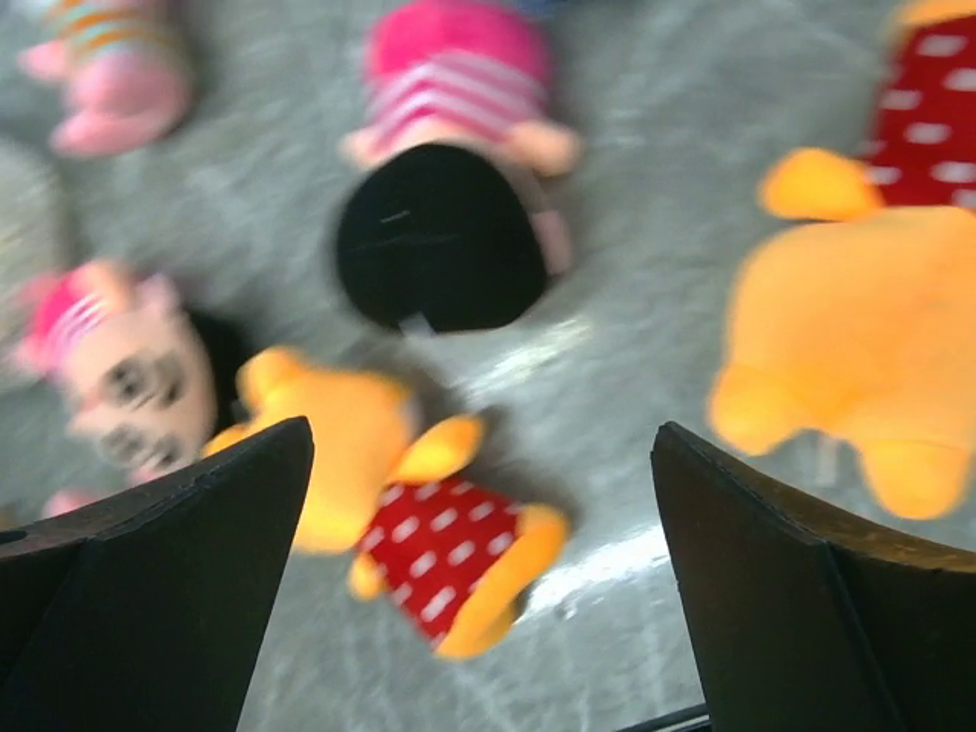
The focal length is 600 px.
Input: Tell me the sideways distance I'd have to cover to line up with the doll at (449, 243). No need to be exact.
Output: Left: 2 centimetres.
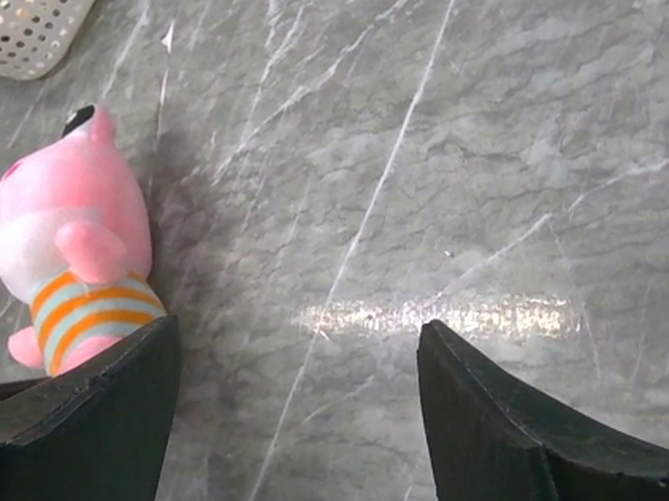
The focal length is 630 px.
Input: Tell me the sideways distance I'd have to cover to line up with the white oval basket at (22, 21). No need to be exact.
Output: Left: 21 centimetres.
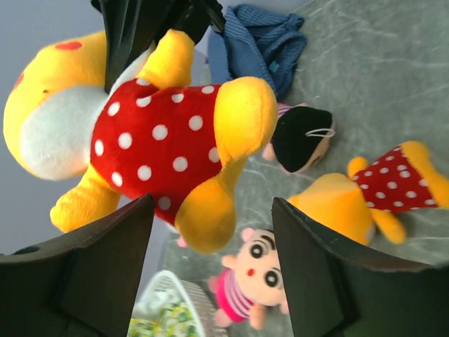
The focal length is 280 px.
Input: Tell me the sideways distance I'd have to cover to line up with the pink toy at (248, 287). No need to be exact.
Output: Right: 4 centimetres.
